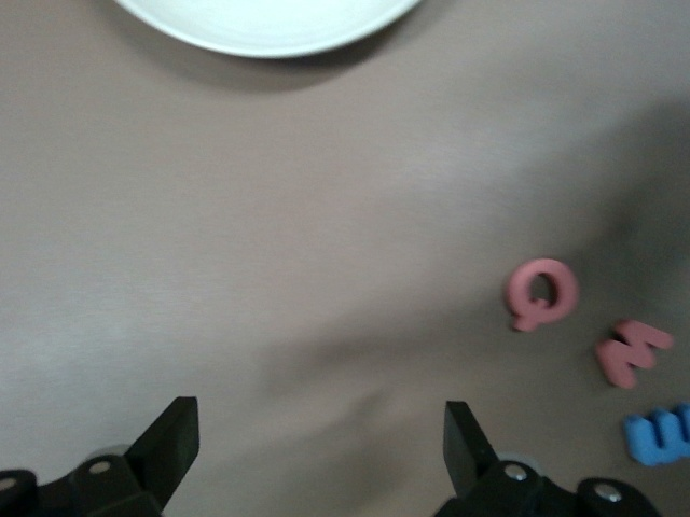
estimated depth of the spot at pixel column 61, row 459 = 8.3 inches
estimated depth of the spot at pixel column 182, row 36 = 7.3 inches
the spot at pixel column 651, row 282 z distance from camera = 8.6 inches
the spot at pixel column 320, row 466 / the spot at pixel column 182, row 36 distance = 8.5 inches
